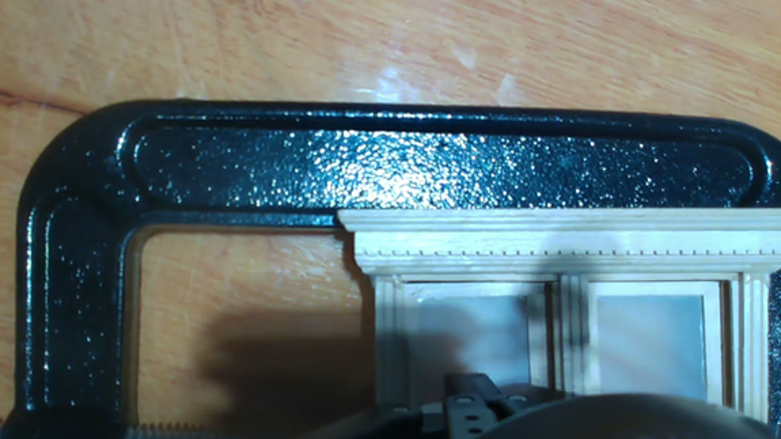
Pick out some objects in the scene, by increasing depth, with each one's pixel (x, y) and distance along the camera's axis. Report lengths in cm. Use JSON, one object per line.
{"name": "white miniature window", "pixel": [499, 330], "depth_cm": 22.0}
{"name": "white miniature window", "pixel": [656, 337], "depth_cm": 22.4}

